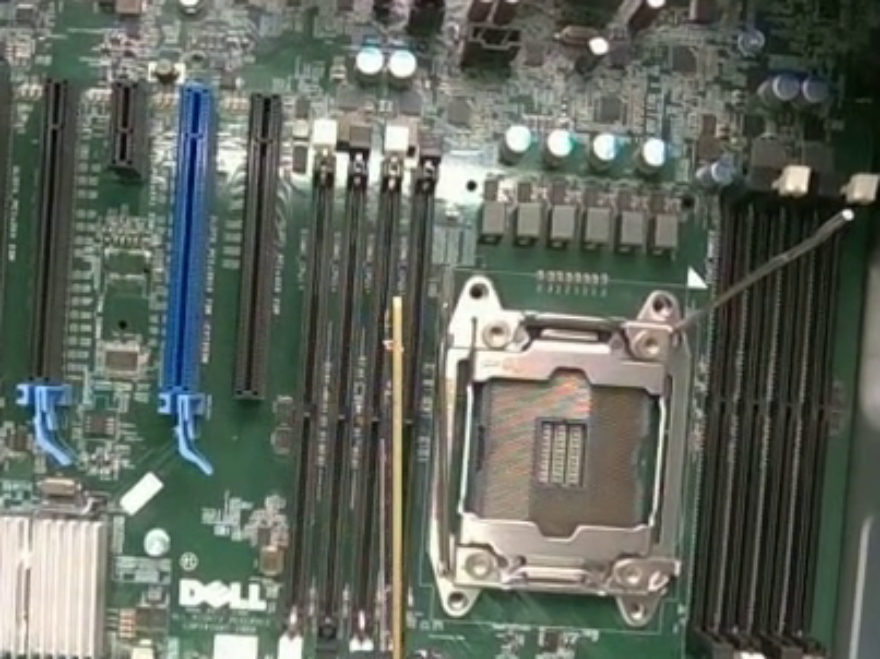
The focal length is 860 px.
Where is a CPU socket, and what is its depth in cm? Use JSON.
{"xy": [560, 446], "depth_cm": 26.2}
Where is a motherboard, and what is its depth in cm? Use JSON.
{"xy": [201, 162], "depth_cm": 25.3}
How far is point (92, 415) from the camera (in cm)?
26.1
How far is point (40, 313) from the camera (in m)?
0.253
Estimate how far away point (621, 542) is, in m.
0.259
